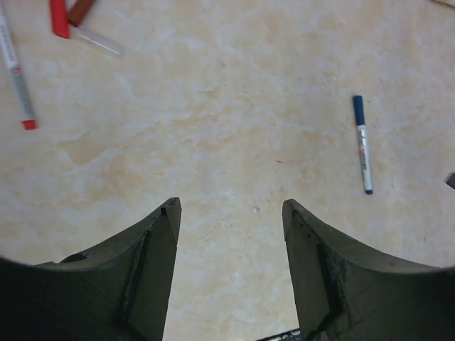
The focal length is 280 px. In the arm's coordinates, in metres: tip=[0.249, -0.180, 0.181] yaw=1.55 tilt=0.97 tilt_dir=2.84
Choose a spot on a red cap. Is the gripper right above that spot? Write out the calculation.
Red cap: at (59, 17)
Spot straight below the gripper: (178, 195)
Offset right in the picture ≈ -0.114 m
Offset up in the picture ≈ 0.166 m
Picture right, in the arm's axes = (cos(yaw), sin(yaw)) = (cos(1.55), sin(1.55)) = (0.021, 1.000)
Picture up, in the arm's axes = (-sin(yaw), cos(yaw)) = (-1.000, 0.021)
Move = offset right · picture right + offset up · picture up = -0.114 · (0.021, 1.000) + 0.166 · (-1.000, 0.021) = (-0.168, -0.111) m
New position = tip + move = (0.249, -0.180) + (-0.168, -0.111) = (0.081, -0.291) m
Distance to move = √((-0.168)² + (-0.111)²) = 0.201 m
Lined up (within 0.02 m)? 0.201 ≥ 0.02, so no
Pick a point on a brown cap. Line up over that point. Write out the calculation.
Brown cap: at (79, 11)
Spot straight below the gripper: (178, 195)
Offset right in the picture ≈ -0.098 m
Offset up in the picture ≈ 0.174 m
Picture right, in the arm's axes = (cos(yaw), sin(yaw)) = (cos(1.55), sin(1.55)) = (0.021, 1.000)
Picture up, in the arm's axes = (-sin(yaw), cos(yaw)) = (-1.000, 0.021)
Move = offset right · picture right + offset up · picture up = -0.098 · (0.021, 1.000) + 0.174 · (-1.000, 0.021) = (-0.176, -0.094) m
New position = tip + move = (0.249, -0.180) + (-0.176, -0.094) = (0.073, -0.274) m
Distance to move = √((-0.176)² + (-0.094)²) = 0.200 m
Already lined up (within 0.02 m)? 0.200 ≥ 0.02, so no
